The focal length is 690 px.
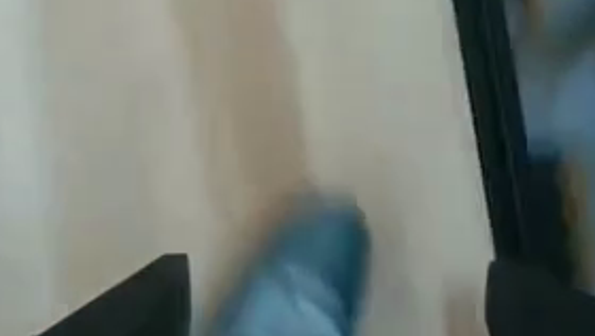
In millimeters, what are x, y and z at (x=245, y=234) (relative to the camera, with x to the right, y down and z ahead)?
(-19, 24, 248)

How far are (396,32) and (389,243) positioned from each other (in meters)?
0.084

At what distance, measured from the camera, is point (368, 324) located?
0.252m

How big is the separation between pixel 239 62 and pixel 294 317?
0.096 metres

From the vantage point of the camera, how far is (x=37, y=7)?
23.0 centimetres

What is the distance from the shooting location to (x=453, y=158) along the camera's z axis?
0.917 ft

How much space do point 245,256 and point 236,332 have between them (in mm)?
32

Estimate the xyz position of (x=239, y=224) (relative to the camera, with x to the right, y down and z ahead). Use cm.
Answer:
(-2.1, 2.0, 24.8)

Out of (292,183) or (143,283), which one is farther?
(292,183)

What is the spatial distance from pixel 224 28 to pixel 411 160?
8.8cm

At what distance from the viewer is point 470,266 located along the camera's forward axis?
0.894ft

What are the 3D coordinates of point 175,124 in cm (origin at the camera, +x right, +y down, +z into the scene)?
(-4.4, -1.6, 24.6)

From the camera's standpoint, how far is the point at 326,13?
268 mm

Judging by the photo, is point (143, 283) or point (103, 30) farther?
point (103, 30)

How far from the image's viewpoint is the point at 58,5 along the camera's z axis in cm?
23.3

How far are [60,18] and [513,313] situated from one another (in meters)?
0.190

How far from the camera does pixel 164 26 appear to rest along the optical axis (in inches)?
9.74

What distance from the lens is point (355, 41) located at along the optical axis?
271 mm

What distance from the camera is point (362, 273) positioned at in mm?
241
